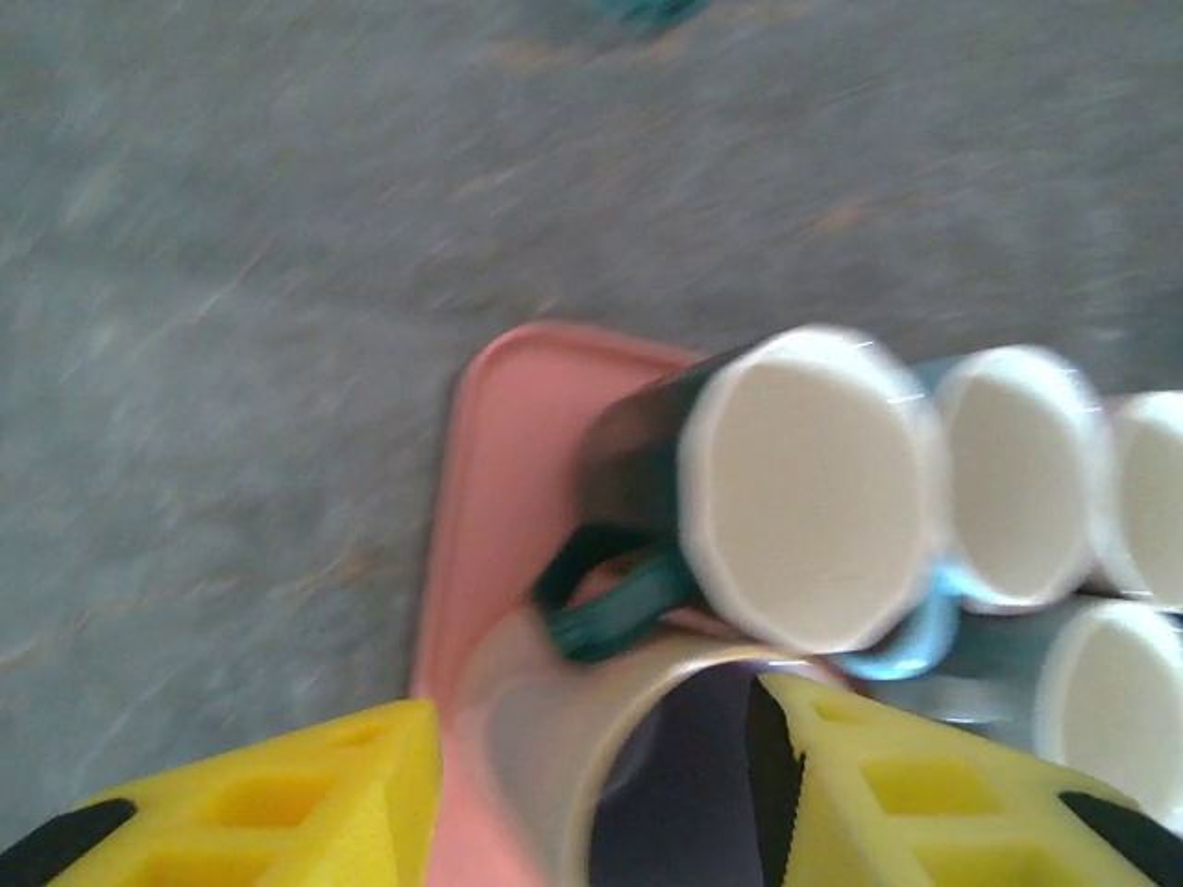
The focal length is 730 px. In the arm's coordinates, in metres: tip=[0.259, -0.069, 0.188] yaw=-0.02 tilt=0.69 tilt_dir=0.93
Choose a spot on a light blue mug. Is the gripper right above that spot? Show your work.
Light blue mug: at (1021, 414)
Going straight down, the gripper lands at: (378, 591)
Gap right in the picture ≈ 0.202 m
Gap up in the picture ≈ 0.058 m
Picture right, in the arm's axes = (cos(yaw), sin(yaw)) = (cos(-0.02), sin(-0.02)) = (1.000, -0.020)
Picture up, in the arm's axes = (-sin(yaw), cos(yaw)) = (0.020, 1.000)
Move = gap right × picture right + gap up × picture up = 0.202 × (1.000, -0.020) + 0.058 × (0.020, 1.000) = (0.203, 0.054) m
Goal = tip + move = (0.259, -0.069) + (0.203, 0.054) = (0.462, -0.015) m
Distance to move = √(0.203² + 0.054²) = 0.210 m
Lined up (within 0.02 m)? 0.210 ≥ 0.02, so no
